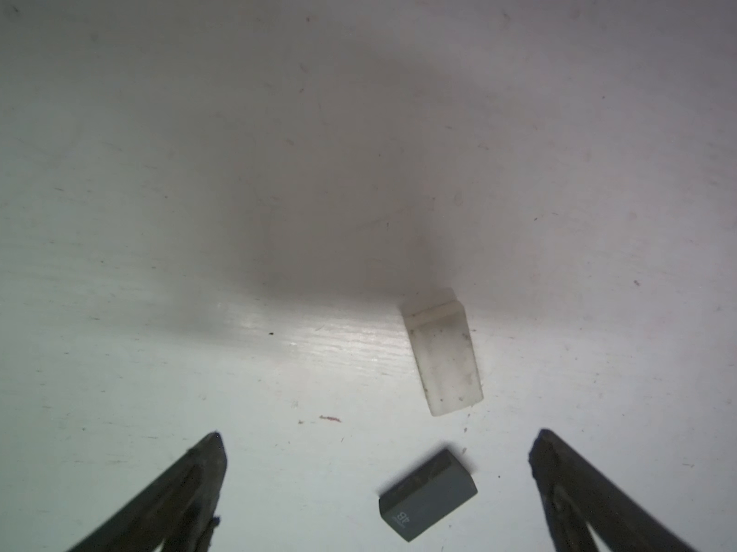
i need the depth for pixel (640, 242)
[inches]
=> 5.0 in.
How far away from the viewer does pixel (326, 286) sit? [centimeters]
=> 12.7 cm.
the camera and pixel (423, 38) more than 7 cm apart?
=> Yes.
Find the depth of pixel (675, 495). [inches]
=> 6.9 in.
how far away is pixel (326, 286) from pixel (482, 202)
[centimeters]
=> 7.0 cm.
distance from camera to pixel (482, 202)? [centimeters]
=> 12.0 cm.
